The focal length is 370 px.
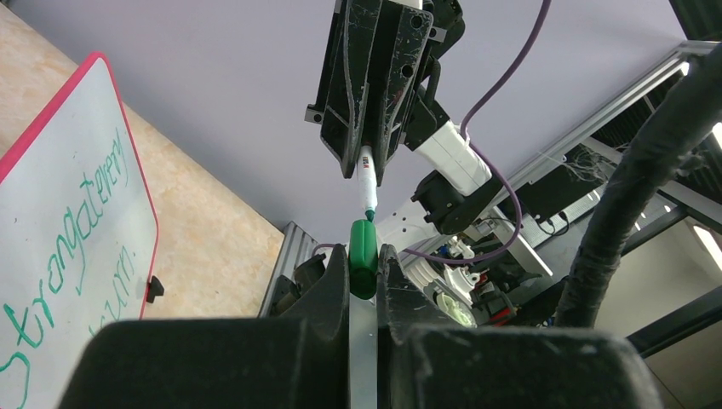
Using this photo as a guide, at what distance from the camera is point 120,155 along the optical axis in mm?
433

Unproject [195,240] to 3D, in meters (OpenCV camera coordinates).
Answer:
(-0.307, 0.065, 0.657)

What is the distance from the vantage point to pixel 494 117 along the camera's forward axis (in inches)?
32.86

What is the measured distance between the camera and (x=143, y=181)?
51.0 cm

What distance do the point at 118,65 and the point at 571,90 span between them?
98.9 cm

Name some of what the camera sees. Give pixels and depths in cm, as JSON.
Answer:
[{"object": "white barrel", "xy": [367, 175], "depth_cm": 21.1}, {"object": "green cap", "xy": [363, 256], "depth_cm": 13.5}]

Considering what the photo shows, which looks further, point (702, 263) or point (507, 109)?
point (702, 263)

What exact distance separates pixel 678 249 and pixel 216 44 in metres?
5.00

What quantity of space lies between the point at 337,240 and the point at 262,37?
1.717 feet

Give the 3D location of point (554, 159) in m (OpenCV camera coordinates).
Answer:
(0.454, -0.108, 0.884)

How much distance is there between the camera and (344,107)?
0.27 meters

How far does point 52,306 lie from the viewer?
0.27 metres

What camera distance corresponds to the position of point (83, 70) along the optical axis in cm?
35.4

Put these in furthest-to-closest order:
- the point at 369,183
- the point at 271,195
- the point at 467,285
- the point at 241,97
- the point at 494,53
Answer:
1. the point at 467,285
2. the point at 271,195
3. the point at 241,97
4. the point at 494,53
5. the point at 369,183

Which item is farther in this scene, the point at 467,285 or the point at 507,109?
the point at 467,285

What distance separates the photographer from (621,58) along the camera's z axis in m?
0.78

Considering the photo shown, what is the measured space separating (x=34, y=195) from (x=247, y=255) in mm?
495

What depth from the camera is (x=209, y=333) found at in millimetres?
36
